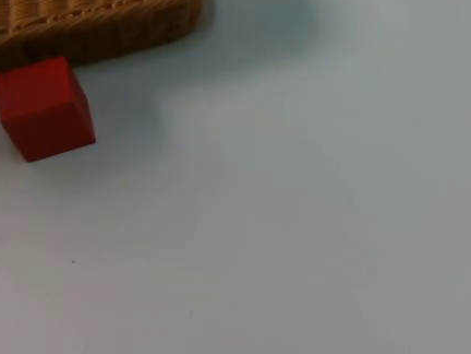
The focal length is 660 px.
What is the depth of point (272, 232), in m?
0.44
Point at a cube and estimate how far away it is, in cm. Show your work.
Position in the image: (47, 108)
Opposite edges: (29, 66), (57, 154)
Size in pixels = sqrt((57 - 29)^2 + (154 - 66)^2) = 92 px
True size: about 6.7 cm
Distance from the camera = focal length * true size / size in pixels = 660 * 6.7 / 92 = 48.1 cm
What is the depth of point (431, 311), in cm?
40.1
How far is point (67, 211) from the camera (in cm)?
46.1
